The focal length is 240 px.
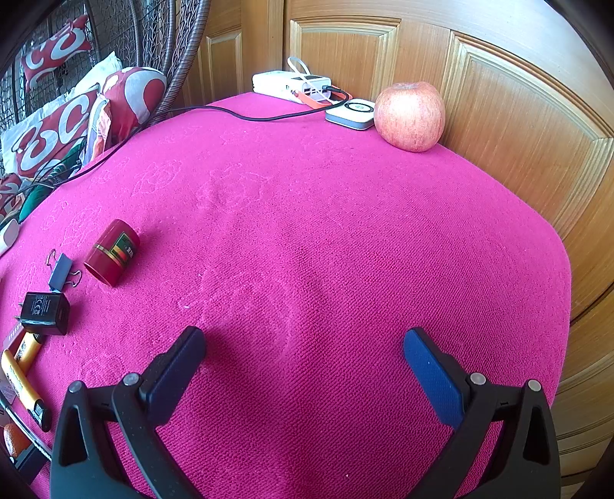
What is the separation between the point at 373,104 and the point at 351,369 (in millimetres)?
336

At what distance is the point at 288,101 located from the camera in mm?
328

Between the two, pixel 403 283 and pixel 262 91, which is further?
pixel 262 91

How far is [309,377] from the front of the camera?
10.2cm

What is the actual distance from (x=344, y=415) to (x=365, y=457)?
2.5 cm

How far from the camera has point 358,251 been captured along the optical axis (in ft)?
0.475

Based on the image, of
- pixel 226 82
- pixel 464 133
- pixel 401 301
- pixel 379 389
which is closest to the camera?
pixel 379 389

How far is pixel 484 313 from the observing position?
11.6cm

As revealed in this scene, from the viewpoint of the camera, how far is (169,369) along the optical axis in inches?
2.77

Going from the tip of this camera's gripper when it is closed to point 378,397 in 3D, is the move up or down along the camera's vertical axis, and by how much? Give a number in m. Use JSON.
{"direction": "down", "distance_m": 0.029}

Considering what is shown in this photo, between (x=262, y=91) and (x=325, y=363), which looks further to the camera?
(x=262, y=91)

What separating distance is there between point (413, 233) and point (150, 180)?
0.251 metres

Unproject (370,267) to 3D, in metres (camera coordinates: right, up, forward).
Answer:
(0.040, -0.005, 0.138)

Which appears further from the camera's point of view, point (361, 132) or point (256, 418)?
point (361, 132)

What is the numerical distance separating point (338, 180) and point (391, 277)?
0.315 ft

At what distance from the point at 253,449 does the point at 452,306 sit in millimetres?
133

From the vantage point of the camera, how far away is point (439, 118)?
7.25 inches

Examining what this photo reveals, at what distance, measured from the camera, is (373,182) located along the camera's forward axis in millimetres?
187

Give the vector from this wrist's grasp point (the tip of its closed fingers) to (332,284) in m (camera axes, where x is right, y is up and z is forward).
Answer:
(0.015, 0.022, 0.002)

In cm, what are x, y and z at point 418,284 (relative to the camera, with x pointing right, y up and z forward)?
(6.9, -1.5, 13.0)

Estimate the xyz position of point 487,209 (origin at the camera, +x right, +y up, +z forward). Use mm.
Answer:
(178, 49, 175)

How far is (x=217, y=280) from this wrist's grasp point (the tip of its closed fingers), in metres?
0.058

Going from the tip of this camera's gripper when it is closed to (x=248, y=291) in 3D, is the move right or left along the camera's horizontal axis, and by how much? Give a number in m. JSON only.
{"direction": "left", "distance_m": 0.032}

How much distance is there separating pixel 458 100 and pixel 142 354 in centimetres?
40.0

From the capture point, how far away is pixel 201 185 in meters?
0.188

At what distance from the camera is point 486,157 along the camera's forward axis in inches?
8.58

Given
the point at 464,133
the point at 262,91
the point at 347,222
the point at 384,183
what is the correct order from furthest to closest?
the point at 262,91
the point at 464,133
the point at 384,183
the point at 347,222
